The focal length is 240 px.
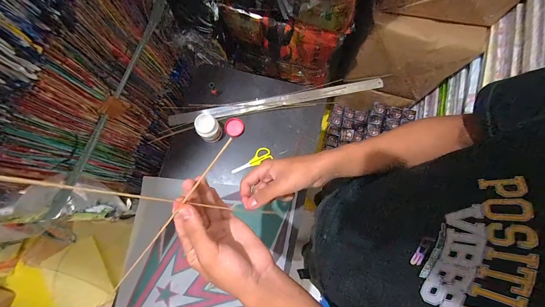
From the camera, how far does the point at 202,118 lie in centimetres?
61.4

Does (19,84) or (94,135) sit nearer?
(19,84)

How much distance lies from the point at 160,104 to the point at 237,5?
38.0 centimetres

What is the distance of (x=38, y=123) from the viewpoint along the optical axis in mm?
424

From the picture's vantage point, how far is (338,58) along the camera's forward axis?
102.5cm

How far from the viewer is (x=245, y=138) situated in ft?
2.261

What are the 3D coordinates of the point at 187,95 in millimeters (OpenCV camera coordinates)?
(-296, -201, 845)

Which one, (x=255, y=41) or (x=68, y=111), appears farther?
(x=255, y=41)

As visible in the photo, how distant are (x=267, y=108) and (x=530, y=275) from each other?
611 mm

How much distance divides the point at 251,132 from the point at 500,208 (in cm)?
56.5

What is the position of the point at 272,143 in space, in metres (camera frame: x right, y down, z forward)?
(0.000, -0.027, 0.682)

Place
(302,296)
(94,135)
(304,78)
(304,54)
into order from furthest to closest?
1. (304,78)
2. (304,54)
3. (94,135)
4. (302,296)

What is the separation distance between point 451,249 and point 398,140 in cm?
20.6

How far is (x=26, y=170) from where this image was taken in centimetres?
42.4

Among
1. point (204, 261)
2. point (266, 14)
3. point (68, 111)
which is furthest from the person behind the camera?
point (266, 14)

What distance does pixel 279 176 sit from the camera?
366 millimetres

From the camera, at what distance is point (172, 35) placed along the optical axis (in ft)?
2.416

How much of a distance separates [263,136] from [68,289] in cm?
137.5

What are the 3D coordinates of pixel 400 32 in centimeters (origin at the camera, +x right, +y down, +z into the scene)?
(42.8, -40.1, 81.3)

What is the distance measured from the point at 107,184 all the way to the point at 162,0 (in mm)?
507

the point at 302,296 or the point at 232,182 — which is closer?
the point at 302,296

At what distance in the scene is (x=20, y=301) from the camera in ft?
4.312

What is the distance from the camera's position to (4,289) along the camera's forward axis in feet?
4.235
